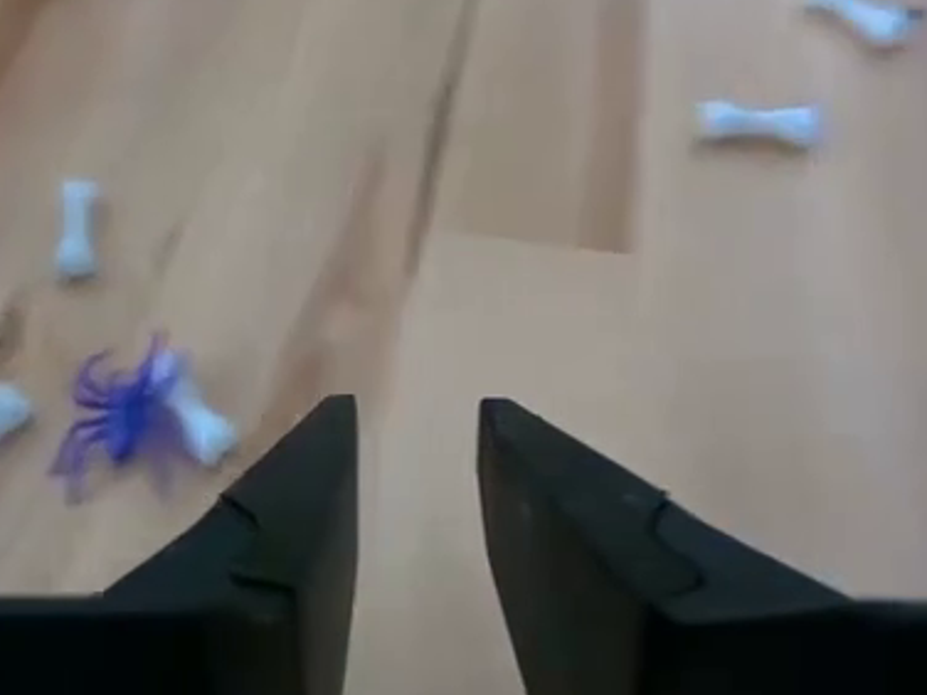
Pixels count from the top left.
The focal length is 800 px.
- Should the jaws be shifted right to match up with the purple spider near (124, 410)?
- Nope
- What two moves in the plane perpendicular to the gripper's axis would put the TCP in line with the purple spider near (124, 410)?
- It's 0.054m to the left and 0.021m down in the gripper's frame.
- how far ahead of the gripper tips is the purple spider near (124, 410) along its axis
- It's 0.044m.
